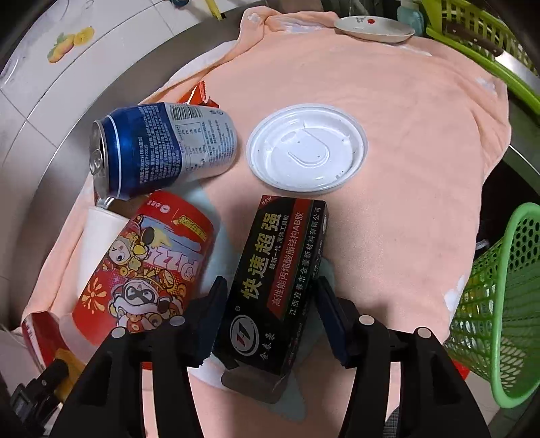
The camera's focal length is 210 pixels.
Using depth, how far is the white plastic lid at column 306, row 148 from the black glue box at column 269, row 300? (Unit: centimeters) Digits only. 12.2
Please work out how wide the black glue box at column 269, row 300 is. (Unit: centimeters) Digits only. 4.5
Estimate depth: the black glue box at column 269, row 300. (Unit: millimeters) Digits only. 104
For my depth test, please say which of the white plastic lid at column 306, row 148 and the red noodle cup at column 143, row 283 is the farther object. white plastic lid
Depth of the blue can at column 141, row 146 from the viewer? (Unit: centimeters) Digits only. 9.6
